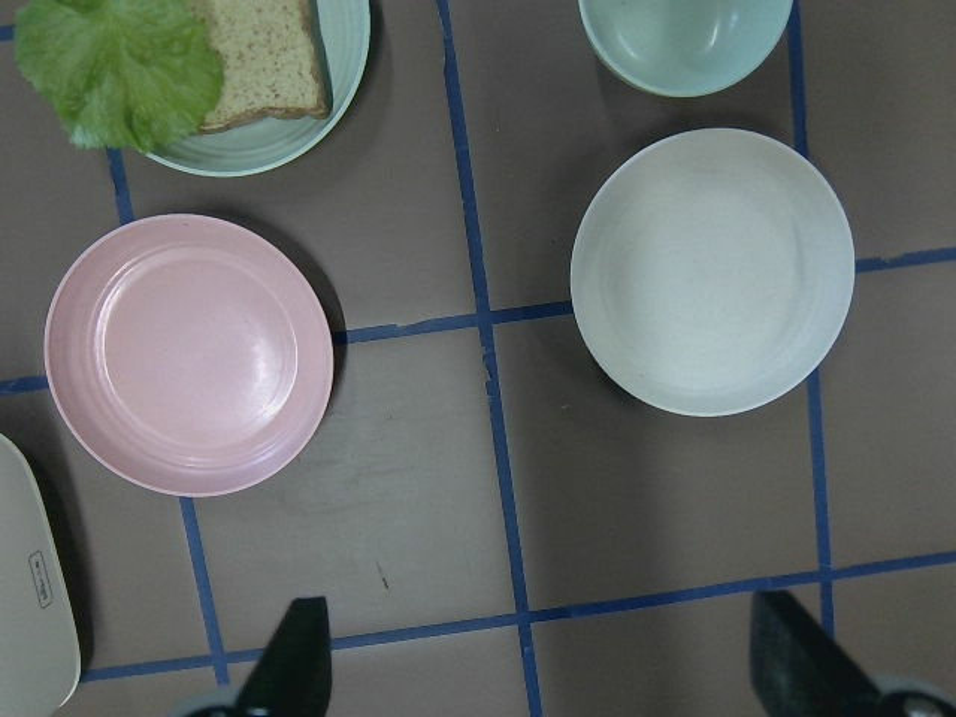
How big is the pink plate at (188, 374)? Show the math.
Real size ≈ 19.6 cm
Edge pixels: (44, 355), (332, 355)
Size in pixels = 332 − 44 = 288 px
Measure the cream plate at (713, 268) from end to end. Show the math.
Real size ≈ 19.9 cm
Edge pixels: (713, 129), (713, 416)
Size in pixels = 416 − 129 = 287 px
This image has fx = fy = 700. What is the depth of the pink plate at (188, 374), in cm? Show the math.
Distance from the camera = focal length × real size / size in pixels = 700 × 19.6 / 288 = 47.6 cm
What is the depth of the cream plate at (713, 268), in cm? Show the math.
Distance from the camera = focal length × real size / size in pixels = 700 × 19.9 / 287 = 48.5 cm
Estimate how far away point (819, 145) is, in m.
0.492
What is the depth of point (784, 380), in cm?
50.3
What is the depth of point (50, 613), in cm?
50.6
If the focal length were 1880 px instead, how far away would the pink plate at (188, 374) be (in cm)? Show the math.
Distance from the camera = focal length × real size / size in pixels = 1880 × 19.6 / 288 = 127.9 cm
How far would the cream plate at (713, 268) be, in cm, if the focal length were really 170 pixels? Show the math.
Distance from the camera = focal length × real size / size in pixels = 170 × 19.9 / 287 = 11.8 cm
